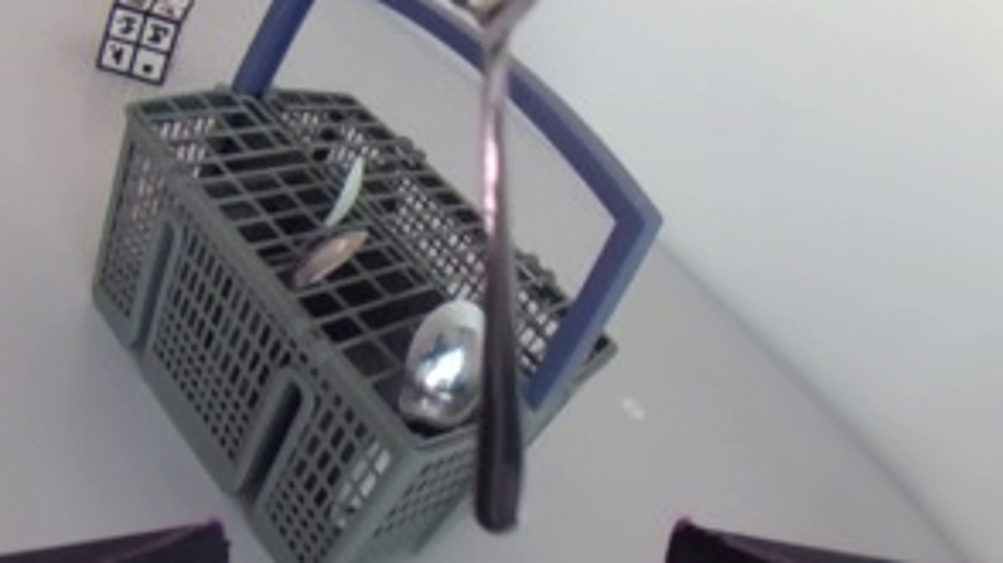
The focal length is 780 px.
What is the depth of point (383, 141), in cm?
40.6
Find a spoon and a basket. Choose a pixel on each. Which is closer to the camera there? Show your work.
Spoon: pixel (438, 397), depth ≈ 26.6 cm
Basket: pixel (271, 363), depth ≈ 30.1 cm
Compare the depths: 26.6 < 30.1
Answer: spoon
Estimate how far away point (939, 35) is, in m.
0.573
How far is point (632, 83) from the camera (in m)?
0.782
